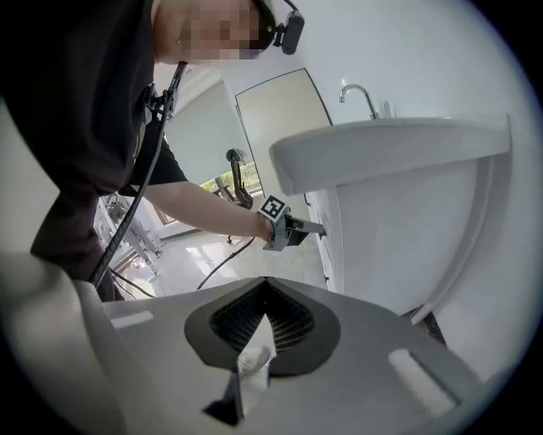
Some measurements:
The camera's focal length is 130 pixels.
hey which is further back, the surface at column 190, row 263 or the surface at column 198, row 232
Looks like the surface at column 198, row 232.
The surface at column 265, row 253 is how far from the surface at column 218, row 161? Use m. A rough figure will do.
I get 1.9 meters.
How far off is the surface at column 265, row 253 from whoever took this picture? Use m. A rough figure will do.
The camera is 1.3 meters from the surface at column 265, row 253.
